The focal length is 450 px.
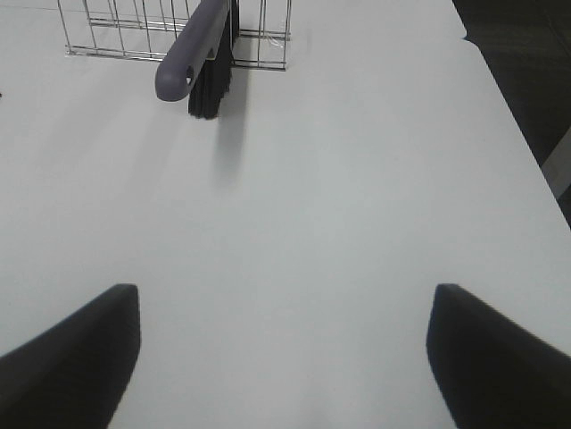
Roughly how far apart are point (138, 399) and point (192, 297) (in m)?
0.088

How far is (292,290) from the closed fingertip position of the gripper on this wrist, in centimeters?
28.4

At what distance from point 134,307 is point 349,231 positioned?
34.7 cm

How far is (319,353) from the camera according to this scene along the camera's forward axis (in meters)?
0.366

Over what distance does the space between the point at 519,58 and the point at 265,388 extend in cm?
197.0

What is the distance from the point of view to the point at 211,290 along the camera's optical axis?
15.58 inches

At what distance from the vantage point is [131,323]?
11.2 cm

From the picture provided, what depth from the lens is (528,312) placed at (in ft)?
1.315

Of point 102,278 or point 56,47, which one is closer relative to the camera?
point 102,278

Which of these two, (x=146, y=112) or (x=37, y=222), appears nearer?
(x=37, y=222)

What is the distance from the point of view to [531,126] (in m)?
1.608

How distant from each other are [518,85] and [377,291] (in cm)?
167.3

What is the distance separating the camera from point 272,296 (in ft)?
1.297

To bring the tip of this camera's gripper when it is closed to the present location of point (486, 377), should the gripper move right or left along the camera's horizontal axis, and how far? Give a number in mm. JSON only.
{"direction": "right", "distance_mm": 41}

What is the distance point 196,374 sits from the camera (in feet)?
1.149

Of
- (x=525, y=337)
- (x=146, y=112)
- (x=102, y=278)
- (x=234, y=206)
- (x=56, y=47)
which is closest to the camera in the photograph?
(x=525, y=337)

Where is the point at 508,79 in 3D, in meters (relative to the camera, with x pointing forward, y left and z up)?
(1.778, -0.881, 0.469)

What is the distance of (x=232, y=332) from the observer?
372 mm

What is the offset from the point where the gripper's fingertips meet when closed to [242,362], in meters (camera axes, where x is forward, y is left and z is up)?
(0.237, 0.035, -0.099)

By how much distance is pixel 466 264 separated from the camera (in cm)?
42.9

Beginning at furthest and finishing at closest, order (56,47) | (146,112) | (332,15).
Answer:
1. (332,15)
2. (56,47)
3. (146,112)

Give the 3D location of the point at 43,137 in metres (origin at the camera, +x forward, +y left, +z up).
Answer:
(0.506, 0.272, 0.069)

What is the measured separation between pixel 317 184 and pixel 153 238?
0.179 meters

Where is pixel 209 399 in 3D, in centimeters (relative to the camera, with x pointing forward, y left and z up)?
(34.0, 5.8, -15.1)

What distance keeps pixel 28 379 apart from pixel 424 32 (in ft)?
2.452

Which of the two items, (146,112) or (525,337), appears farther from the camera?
(146,112)

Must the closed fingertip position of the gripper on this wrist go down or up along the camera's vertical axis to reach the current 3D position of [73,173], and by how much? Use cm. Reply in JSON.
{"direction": "up", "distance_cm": 5.8}
